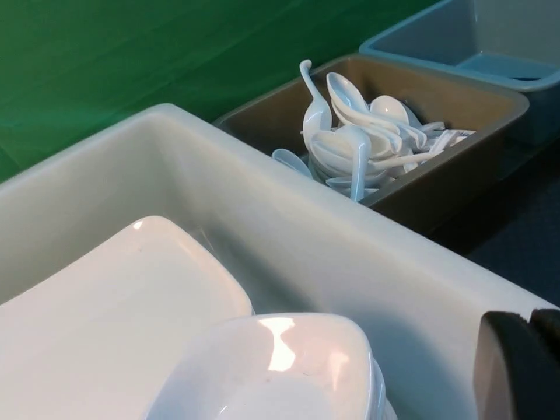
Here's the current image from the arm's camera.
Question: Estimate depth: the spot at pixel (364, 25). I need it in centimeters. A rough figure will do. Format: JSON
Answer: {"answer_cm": 71}

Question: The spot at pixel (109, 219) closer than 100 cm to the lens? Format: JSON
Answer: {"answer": true}

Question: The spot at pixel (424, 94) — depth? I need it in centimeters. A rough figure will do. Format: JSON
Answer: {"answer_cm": 59}

